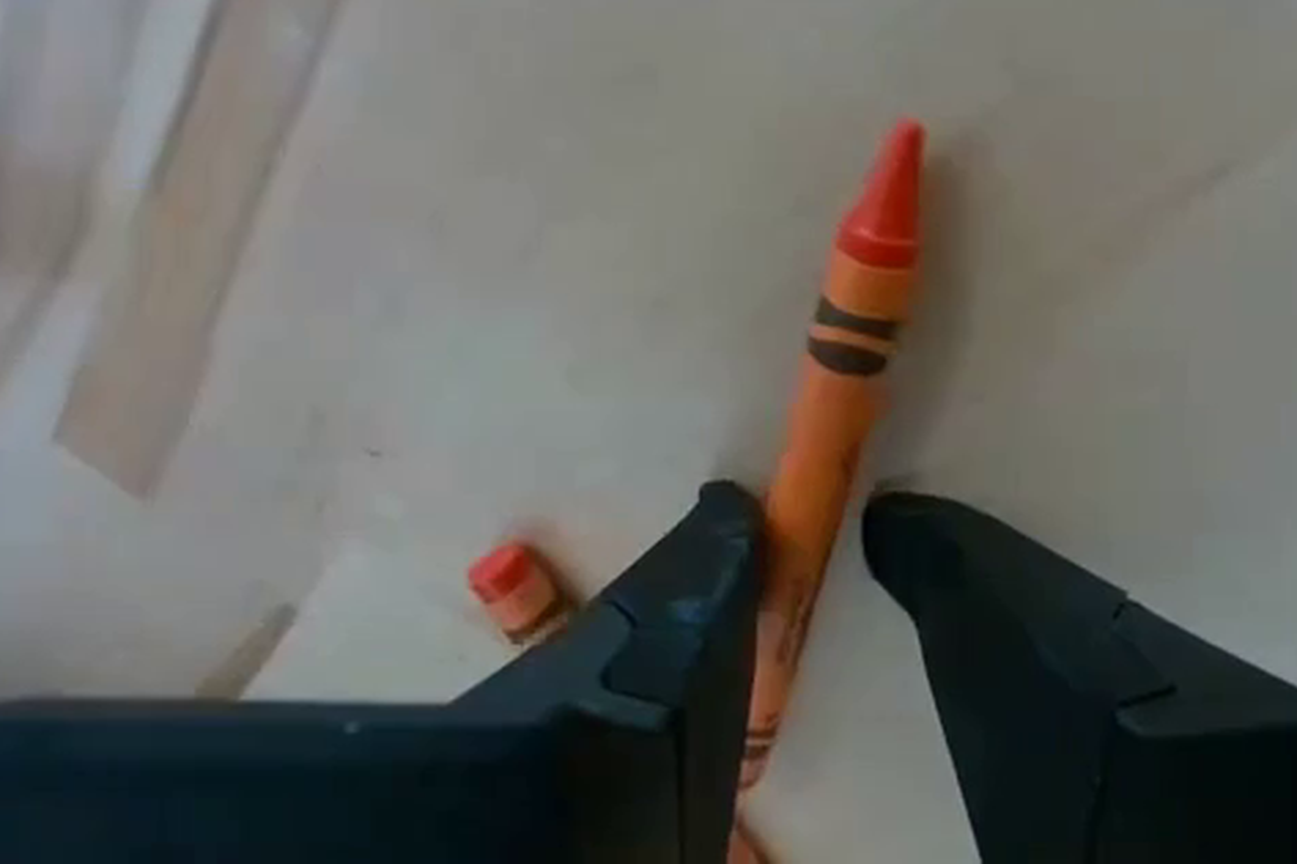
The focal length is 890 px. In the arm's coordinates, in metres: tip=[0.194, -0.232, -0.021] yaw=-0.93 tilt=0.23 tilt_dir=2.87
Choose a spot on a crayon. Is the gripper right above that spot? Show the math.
Crayon: pixel (870, 270)
Spot straight below the gripper: (852, 532)
Error right in the picture ≈ 0.001 m
Error up in the picture ≈ 0.039 m
Picture right, in the arm's axes = (cos(yaw), sin(yaw)) = (cos(-0.93), sin(-0.93)) = (0.598, -0.802)
Picture up, in the arm's axes = (-sin(yaw), cos(yaw)) = (0.802, 0.598)
Move = error right × picture right + error up × picture up = 0.001 × (0.598, -0.802) + 0.039 × (0.802, 0.598) = (0.032, 0.023) m
Target = tip + move = (0.194, -0.232) + (0.032, 0.023) = (0.226, -0.209) m
Length of the move = √(0.032² + 0.023²) = 0.039 m
Lined up (within 0.02 m)? 0.039 ≥ 0.02, so no
